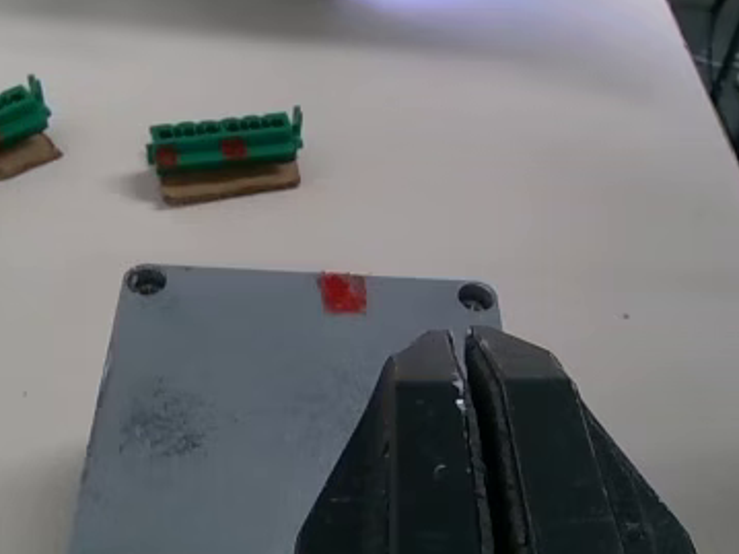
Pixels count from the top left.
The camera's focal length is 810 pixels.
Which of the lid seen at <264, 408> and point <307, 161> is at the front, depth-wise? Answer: The lid seen at <264, 408>
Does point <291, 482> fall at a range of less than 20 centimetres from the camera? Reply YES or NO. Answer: YES
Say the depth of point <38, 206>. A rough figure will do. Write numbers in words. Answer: Twenty-three centimetres
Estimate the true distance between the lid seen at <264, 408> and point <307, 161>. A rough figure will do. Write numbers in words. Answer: Thirteen centimetres
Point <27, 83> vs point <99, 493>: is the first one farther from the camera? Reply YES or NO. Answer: YES
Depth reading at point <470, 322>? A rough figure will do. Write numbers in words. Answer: Fifteen centimetres
